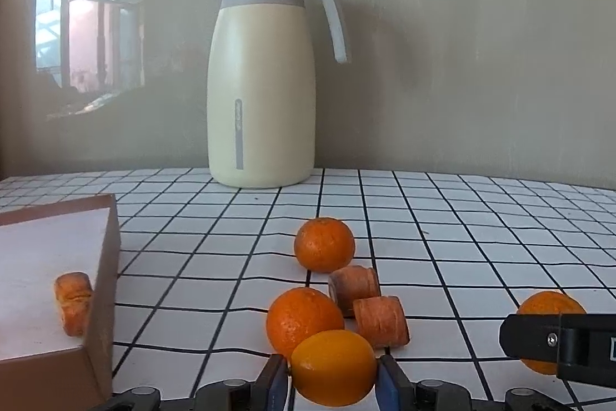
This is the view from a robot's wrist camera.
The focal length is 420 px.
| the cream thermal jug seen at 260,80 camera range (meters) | 0.42 |
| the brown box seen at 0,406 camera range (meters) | 0.12 |
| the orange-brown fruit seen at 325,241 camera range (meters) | 0.28 |
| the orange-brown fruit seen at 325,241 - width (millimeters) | 42 |
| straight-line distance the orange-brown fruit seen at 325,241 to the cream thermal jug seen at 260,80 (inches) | 10 |
